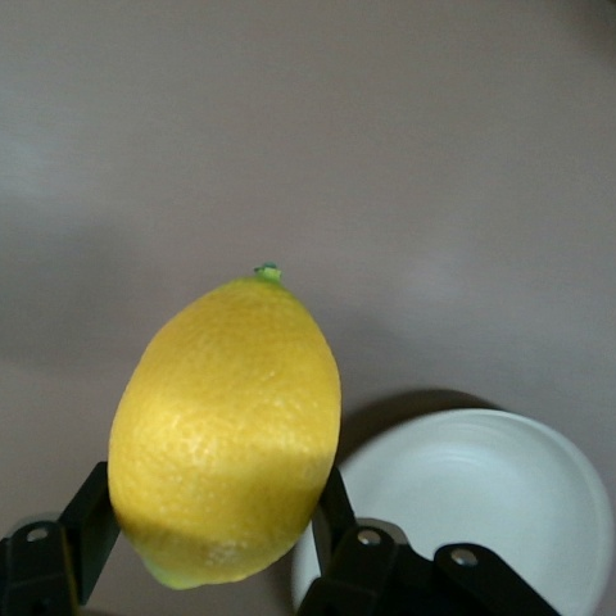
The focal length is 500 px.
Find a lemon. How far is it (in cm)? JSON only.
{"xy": [227, 420], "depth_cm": 11.5}
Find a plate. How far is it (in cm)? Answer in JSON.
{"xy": [488, 478], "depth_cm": 30.5}
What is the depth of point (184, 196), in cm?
27.2
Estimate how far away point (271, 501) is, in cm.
11.8
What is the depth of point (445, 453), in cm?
29.9
